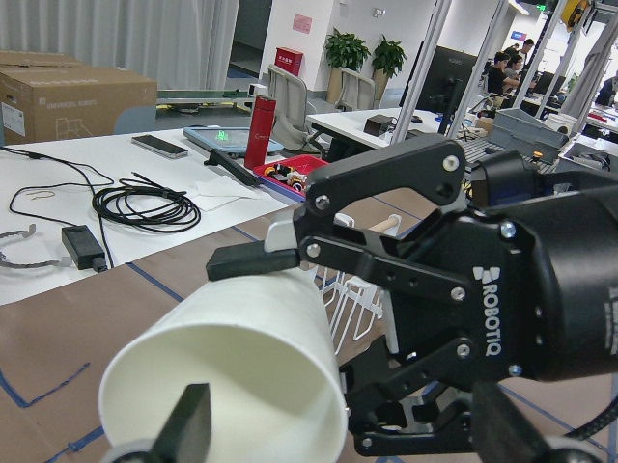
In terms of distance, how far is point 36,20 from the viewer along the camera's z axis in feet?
10.12

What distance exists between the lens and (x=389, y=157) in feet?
0.53

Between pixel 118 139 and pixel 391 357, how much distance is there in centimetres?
136.8

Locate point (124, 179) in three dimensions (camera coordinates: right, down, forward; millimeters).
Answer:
(-466, -133, 1116)

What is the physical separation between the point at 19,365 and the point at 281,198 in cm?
83.3

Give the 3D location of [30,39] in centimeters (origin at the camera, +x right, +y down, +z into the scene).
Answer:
(-196.0, -135.8, 310.7)

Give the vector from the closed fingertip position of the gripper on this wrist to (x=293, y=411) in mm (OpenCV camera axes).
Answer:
(-20, 18, 30)

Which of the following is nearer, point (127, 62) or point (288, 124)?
point (288, 124)

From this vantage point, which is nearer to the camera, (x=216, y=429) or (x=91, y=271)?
(x=216, y=429)

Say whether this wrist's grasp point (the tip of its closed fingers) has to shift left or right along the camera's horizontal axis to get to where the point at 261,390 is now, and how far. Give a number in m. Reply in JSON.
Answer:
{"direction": "left", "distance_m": 0.035}

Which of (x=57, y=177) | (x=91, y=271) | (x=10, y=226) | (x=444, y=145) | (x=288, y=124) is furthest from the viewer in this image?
(x=288, y=124)

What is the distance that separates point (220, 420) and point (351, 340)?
1.647 feet

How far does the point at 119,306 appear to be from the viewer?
625mm

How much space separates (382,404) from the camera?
206 mm

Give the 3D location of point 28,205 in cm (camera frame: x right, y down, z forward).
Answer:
(-58.6, -5.7, 92.6)

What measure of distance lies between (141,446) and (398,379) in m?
0.11

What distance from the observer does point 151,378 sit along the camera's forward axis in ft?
0.51

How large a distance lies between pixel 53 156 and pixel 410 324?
1219 millimetres

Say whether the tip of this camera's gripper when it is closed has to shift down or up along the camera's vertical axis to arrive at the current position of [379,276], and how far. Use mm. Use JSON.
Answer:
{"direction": "up", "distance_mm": 41}

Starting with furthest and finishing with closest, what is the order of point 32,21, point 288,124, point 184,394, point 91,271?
point 32,21 → point 288,124 → point 91,271 → point 184,394

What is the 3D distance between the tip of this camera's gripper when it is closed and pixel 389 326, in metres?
0.04

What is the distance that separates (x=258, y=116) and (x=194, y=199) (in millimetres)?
363

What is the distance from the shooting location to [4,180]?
3.252ft

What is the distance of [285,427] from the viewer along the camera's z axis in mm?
185

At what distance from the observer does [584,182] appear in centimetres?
20.2

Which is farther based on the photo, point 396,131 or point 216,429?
point 396,131

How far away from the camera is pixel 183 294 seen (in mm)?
679
